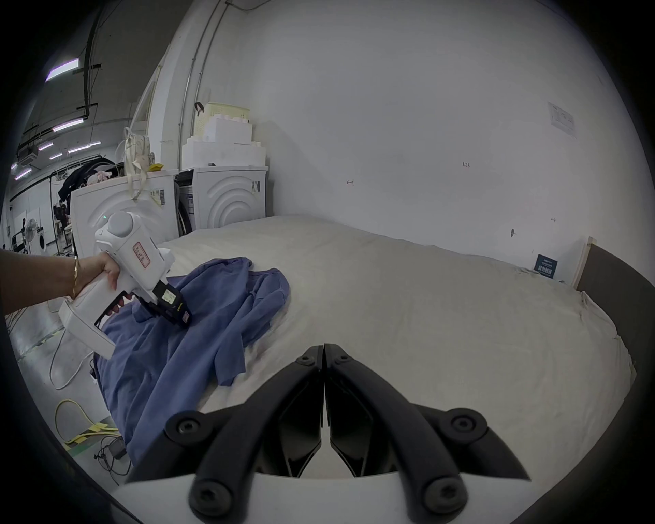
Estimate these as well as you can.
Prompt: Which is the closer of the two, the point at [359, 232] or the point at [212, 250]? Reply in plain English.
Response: Depth-wise, of the point at [359, 232] and the point at [212, 250], the nearer is the point at [212, 250].

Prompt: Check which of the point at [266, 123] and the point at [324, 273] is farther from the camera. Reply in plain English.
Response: Checking the point at [266, 123] against the point at [324, 273], the farther from the camera turns out to be the point at [266, 123].

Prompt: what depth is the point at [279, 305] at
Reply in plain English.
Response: The camera's distance to the point at [279, 305] comes out to 36.3 centimeters.

